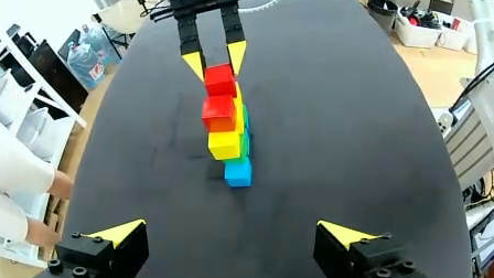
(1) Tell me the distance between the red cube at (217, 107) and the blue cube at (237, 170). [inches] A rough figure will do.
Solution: 4 in
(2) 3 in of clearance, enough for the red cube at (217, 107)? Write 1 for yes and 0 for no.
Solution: 1
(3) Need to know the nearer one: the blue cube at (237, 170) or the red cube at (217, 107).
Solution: the red cube
